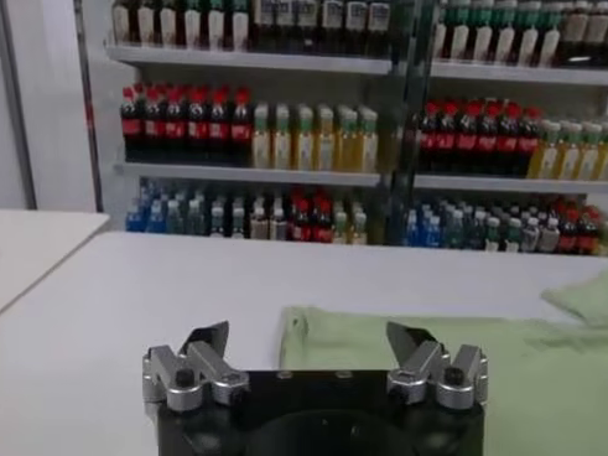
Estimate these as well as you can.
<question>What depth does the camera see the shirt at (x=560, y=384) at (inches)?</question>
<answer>14.0 inches.</answer>
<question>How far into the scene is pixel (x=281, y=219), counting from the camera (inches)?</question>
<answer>56.2 inches.</answer>
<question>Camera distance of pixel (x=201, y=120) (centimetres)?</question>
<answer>130.6 centimetres.</answer>
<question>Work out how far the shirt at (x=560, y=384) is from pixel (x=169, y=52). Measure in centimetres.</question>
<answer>125.1 centimetres.</answer>
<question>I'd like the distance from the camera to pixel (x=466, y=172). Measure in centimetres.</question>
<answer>144.0 centimetres.</answer>
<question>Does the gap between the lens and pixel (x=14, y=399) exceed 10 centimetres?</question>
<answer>Yep.</answer>
